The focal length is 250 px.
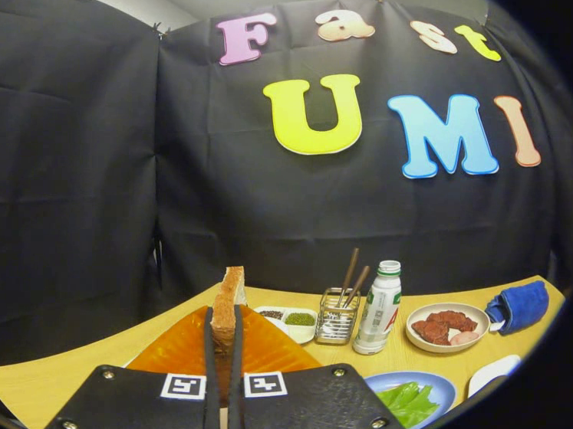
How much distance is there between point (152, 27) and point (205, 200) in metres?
0.981

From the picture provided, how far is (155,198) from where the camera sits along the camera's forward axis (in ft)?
2.568

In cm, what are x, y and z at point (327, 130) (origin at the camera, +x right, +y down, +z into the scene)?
(13.3, -28.1, 69.6)

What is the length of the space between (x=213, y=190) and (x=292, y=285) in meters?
0.421

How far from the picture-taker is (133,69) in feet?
2.036

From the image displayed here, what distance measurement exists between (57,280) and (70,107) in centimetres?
57.3

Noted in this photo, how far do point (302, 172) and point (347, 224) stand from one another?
213mm

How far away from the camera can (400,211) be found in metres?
0.658

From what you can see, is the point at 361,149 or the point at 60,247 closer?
the point at 60,247

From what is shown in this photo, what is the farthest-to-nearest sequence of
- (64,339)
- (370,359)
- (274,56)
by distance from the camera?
(274,56)
(64,339)
(370,359)

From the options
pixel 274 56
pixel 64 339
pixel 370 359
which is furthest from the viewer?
pixel 274 56

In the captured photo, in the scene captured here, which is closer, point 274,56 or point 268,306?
point 268,306

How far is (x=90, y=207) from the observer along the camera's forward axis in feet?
1.736

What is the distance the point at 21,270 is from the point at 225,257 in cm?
62.5

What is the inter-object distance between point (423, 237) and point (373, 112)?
438 millimetres

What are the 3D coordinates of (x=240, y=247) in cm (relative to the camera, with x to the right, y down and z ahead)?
(-14.0, 11.7, 75.7)

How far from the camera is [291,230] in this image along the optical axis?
2.360 ft

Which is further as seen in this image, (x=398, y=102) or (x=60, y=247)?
(x=398, y=102)

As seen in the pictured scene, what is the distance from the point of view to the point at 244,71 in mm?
735

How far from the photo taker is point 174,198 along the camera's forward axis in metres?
0.782

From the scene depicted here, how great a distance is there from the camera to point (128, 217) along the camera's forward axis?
2.190 feet

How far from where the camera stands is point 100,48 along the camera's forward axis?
45.6 centimetres

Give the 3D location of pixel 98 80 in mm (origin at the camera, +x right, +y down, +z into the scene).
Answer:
(-558, -498, 492)
